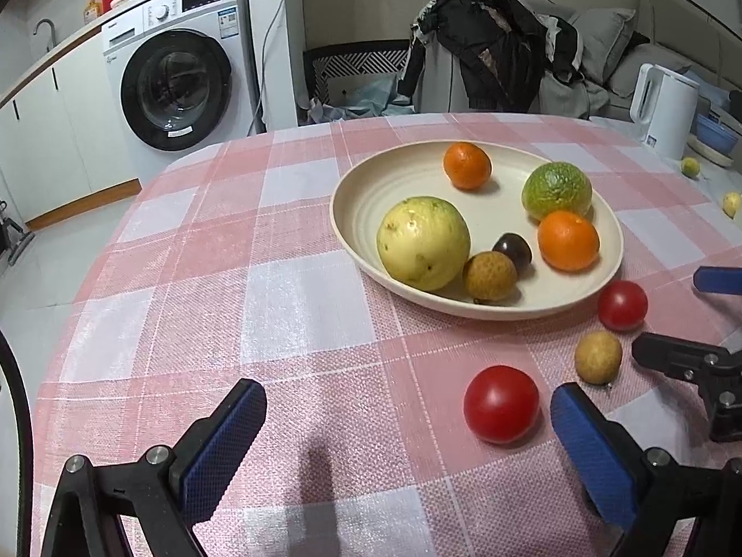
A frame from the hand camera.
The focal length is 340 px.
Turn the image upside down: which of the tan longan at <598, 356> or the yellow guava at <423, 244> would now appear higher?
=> the tan longan
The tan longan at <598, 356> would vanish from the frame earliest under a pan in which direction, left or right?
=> left
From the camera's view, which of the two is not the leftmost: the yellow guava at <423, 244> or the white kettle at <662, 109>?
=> the white kettle
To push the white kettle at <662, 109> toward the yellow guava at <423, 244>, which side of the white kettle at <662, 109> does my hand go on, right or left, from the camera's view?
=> right
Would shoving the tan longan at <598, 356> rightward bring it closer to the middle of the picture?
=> no
